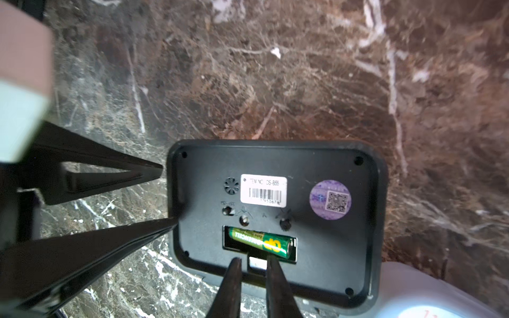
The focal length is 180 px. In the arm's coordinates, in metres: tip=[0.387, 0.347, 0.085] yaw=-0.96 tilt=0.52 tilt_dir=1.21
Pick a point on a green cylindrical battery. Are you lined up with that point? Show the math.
Green cylindrical battery: at (274, 243)
Spot straight below the gripper: (263, 245)
Error right in the image: about 0.008 m
Error up in the image: about 0.002 m
Image right, in the arm's axes = (cos(yaw), sin(yaw)) = (cos(-0.96), sin(-0.96)) = (0.574, -0.819)
Image up, in the arm's axes = (-sin(yaw), cos(yaw)) = (0.819, 0.574)
Move = error right * image right + error up * image up = 0.008 * (0.574, -0.819) + 0.002 * (0.819, 0.574) = (0.006, -0.005) m
New position = tip + move = (0.387, 0.347) + (0.006, -0.005) = (0.393, 0.342) m
Distance to move = sqrt(0.006^2 + (-0.005)^2) = 0.008 m
Lined up (within 0.02 m)? 0.008 < 0.02, so yes
